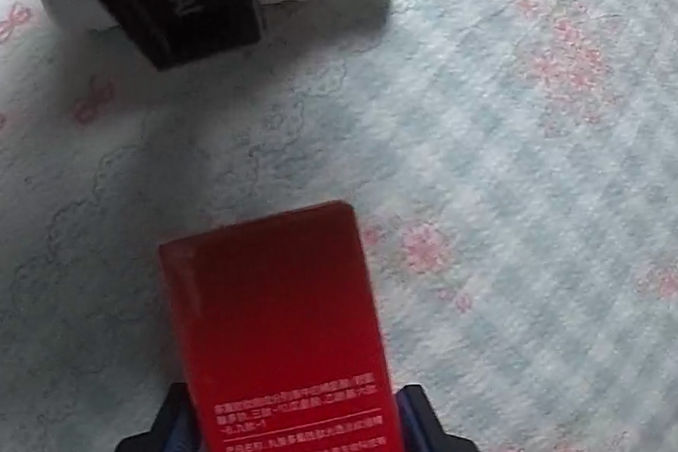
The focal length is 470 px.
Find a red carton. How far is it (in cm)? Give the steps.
Position in the image: (299, 406)
Endpoints: (203, 441), (395, 399)
Size in pixels = √((395 - 203)² + (441 - 399)²) = 197 px
True size ≈ 4.0 cm
Distance from the camera = focal length · true size / size in pixels = 470 · 4.0 / 197 = 9.5 cm
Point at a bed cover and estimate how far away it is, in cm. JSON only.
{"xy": [559, 136], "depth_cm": 13.3}
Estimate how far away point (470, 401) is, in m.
0.13
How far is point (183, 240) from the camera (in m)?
0.09
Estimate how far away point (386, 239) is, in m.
0.13
